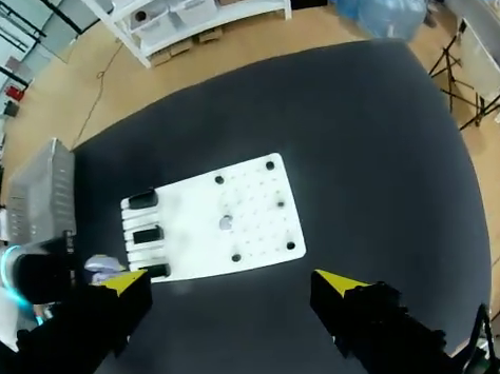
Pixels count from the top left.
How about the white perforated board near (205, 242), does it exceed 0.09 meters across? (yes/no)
yes
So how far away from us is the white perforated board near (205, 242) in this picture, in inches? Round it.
approximately 13 inches
